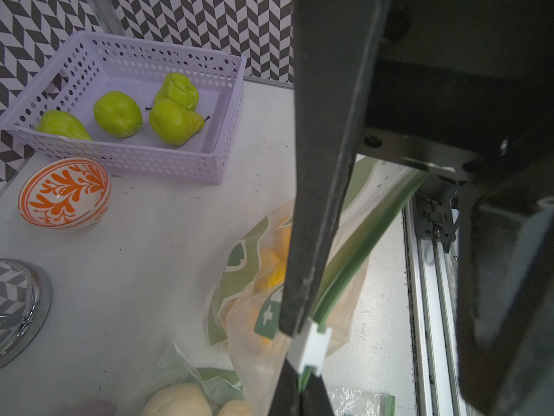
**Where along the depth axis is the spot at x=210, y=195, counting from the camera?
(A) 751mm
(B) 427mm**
B

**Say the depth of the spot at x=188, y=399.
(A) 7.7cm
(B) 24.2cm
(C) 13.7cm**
B

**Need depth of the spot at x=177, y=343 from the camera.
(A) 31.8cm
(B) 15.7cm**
A

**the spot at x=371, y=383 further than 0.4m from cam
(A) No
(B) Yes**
A

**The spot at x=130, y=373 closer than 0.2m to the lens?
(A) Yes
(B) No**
B

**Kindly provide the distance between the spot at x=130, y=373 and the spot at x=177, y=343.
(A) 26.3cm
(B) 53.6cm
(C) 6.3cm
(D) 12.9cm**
C

